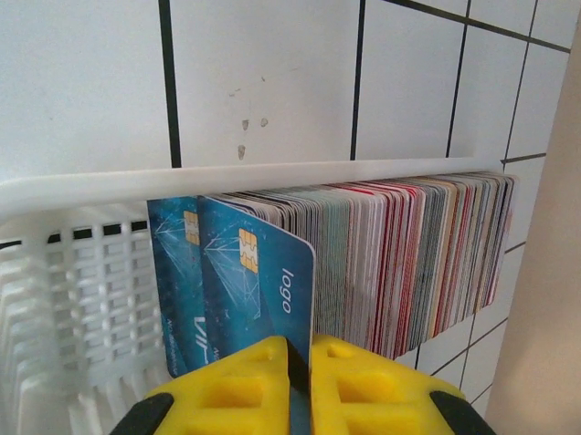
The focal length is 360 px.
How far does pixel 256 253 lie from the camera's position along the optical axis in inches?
3.64

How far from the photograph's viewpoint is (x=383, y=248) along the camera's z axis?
0.465 feet

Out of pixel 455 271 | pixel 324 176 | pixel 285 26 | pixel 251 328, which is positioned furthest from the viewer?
pixel 455 271

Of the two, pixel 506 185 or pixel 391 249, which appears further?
pixel 506 185

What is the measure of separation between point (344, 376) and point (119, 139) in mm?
108

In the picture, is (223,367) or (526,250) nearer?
(223,367)

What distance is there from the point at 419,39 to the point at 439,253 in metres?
0.127

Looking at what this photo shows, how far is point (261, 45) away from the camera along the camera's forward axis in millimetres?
151

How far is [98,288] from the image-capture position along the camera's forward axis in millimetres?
134

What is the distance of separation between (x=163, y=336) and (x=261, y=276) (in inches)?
3.31

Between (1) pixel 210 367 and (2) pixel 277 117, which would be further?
(2) pixel 277 117

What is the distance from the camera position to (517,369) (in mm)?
469

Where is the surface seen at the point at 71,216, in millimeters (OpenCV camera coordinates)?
(-75, 0, 123)

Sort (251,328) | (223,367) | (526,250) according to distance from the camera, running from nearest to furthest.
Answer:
(223,367), (251,328), (526,250)

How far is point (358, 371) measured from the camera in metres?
0.070

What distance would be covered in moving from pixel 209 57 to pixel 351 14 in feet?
0.263

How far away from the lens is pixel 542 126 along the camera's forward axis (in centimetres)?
35.5

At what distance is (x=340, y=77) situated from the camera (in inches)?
7.12

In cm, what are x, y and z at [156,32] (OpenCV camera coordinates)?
(-4.7, -6.5, 12.5)

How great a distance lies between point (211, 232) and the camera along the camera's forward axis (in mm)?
107

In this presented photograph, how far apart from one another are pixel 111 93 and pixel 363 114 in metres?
0.126

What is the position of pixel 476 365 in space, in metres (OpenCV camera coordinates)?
(0.216, 0.172, 0.414)

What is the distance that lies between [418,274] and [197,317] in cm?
9.9
